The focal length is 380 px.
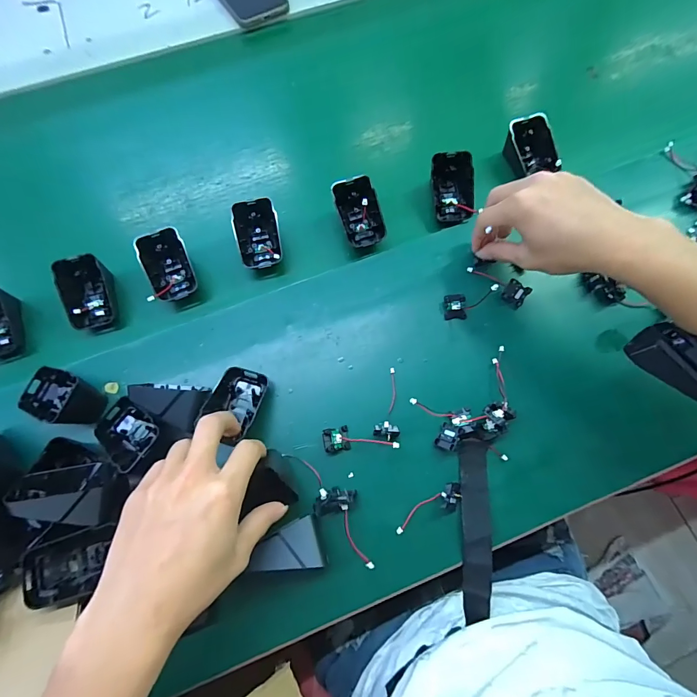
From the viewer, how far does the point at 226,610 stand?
319mm

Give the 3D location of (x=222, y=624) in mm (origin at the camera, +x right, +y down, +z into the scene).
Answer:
(-106, 232, 319)

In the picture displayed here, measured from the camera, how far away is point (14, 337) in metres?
0.376

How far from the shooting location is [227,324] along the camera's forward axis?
15.24 inches

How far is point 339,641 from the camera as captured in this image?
42.2cm

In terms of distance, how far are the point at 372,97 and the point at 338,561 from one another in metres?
0.699

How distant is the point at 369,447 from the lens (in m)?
0.349

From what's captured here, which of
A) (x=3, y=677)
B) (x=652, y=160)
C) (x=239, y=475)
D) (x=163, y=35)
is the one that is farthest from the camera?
(x=163, y=35)

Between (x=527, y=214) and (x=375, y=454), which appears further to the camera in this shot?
(x=375, y=454)

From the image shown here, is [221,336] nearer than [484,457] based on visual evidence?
No

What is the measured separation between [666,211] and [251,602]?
59.8 centimetres

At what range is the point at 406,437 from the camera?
1.152ft

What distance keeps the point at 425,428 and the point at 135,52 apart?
24.44 inches

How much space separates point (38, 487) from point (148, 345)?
0.145 meters

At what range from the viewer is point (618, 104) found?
0.675m

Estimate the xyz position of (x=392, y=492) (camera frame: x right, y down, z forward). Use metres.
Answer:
(0.040, 0.128, 0.338)

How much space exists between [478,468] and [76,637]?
300mm

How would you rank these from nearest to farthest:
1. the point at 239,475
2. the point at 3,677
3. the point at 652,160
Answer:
the point at 239,475 → the point at 3,677 → the point at 652,160

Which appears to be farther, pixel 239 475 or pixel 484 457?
pixel 484 457

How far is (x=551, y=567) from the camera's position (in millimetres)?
431

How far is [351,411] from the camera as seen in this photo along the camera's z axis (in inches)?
14.14

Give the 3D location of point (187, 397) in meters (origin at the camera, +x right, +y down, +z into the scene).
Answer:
(-0.136, 0.041, 0.321)

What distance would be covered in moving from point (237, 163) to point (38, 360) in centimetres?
30.2
